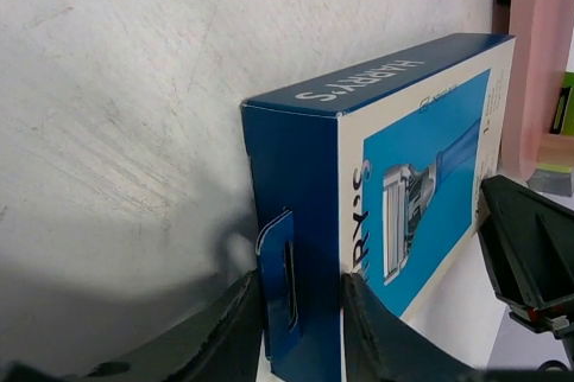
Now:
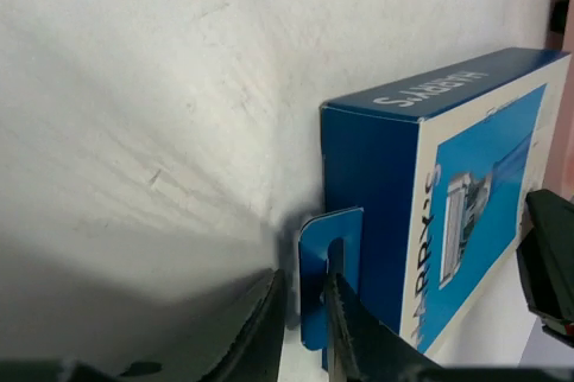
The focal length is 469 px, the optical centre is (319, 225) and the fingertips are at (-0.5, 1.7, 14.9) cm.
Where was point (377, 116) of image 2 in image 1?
[295, 113]
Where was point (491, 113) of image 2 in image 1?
[426, 102]
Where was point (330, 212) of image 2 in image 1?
[277, 217]
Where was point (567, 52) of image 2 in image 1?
[511, 36]
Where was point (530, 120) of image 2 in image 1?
[476, 106]
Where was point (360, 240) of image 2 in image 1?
[293, 242]
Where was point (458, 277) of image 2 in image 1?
[406, 270]
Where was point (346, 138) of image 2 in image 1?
[269, 137]
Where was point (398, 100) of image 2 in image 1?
[322, 94]
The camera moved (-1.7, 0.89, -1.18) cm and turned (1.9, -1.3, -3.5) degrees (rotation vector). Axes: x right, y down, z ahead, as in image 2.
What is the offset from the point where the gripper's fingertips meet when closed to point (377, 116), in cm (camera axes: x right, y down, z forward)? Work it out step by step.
In image 1: (295, 113)
Lens distortion: small
With the camera's turn undone = (295, 113) rotated by (-1.9, 1.3, 3.5) degrees = (312, 128)
Disparity in x = 312 - 377 = -65 px
Pixels from centre = 312 - 319 = -7 px
Depth = (focal length * move right - pixels from centre * move ahead) / disparity = (469 * (-1.7) - (-7) * (-1.18)) / (-65) = (-797.3 - 8.26) / (-65) = -805.56 / (-65) = 12.4 cm
Right of the camera = (x - centre x) * depth / focal length = (377 - 319) * 12.4 / 469 = 1.5 cm
Down from the camera = (y - centre y) * depth / focal length = (116 - 225) * 12.4 / 469 = -2.9 cm
From the fingertips = (right, down, depth) - fingertips = (1.5, -2.9, 12.4) - (-0.5, 1.7, 14.9) = (2.0, -4.6, -2.5) cm
If I closed now, would that point be between the fingertips? no
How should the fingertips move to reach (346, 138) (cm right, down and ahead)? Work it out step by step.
In image 1: (269, 137)
Lens distortion: small
With the camera's turn undone = (269, 137) rotated by (-1.9, 1.3, 3.5) degrees = (285, 151)
Disparity in x = 285 - 346 = -61 px
Pixels from centre = 285 - 319 = -34 px
Depth = (focal length * move right - pixels from centre * move ahead) / disparity = (469 * (-1.7) - (-34) * (-1.18)) / (-61) = (-797.3 - 40.12) / (-61) = -837.42 / (-61) = 13.7 cm
Right of the camera = (x - centre x) * depth / focal length = (346 - 319) * 13.7 / 469 = 0.8 cm
Down from the camera = (y - centre y) * depth / focal length = (138 - 225) * 13.7 / 469 = -2.5 cm
From the fingertips = (right, down, depth) - fingertips = (0.8, -2.5, 13.7) - (-0.5, 1.7, 14.9) = (1.3, -4.2, -1.2) cm
If I closed now, would that point be between the fingertips? no
